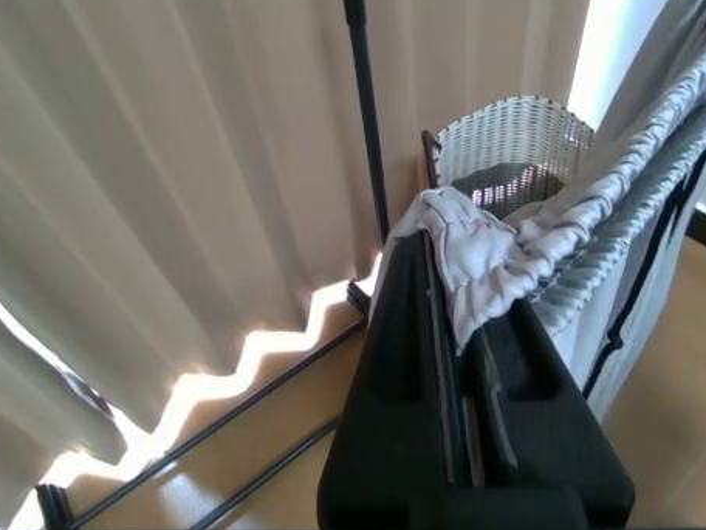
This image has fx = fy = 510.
From the camera, how far is the surface at (494, 79) in centimetres? Round it. Leave out the unit. -> 112
From the camera, how far is the surface at (198, 513) in centimetres? Round it. Leave out the unit. -> 98
From the camera, how far is the surface at (42, 395) in centimetres? Round it. Leave out the unit. -> 88
From the camera, how far is the surface at (341, 140) in centimetres? Round it. Leave out the unit. -> 97
From the camera, how far is the surface at (507, 24) in centimetres? Round it. Leave out the unit. -> 104
From the camera, how far is the surface at (239, 24) in centimetres? Round it. Leave out the unit. -> 75
How far does the camera sit from the surface at (50, 134) in centimetres? Round it. Leave out the unit. -> 68
Estimate, in the real 3D scene, the distance from the surface at (42, 395) to the surface at (507, 24). (in centimetres) Round it. Leave out the unit. -> 112
